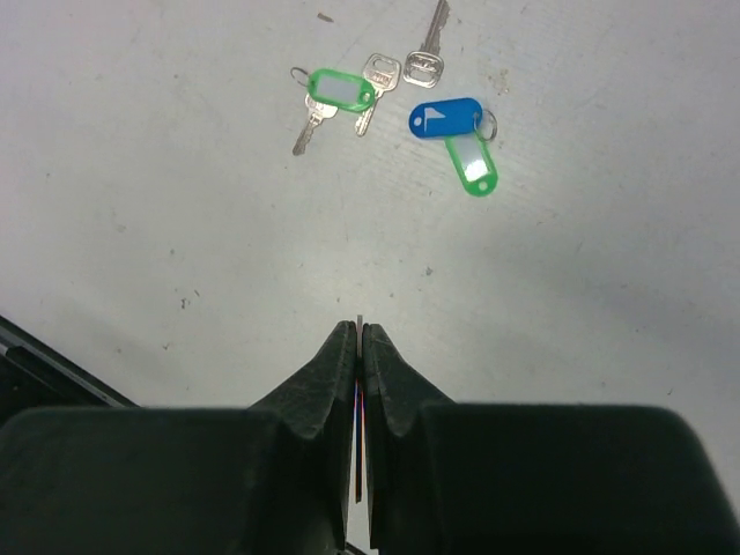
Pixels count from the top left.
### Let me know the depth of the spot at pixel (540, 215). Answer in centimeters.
28.4

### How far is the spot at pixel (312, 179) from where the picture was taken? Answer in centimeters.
32.2

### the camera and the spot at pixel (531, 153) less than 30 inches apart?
Yes.

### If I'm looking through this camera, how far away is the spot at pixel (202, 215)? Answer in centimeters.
35.0

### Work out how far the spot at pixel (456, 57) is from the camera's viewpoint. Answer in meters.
0.286

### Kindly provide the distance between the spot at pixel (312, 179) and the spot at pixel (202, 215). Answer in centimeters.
9.5

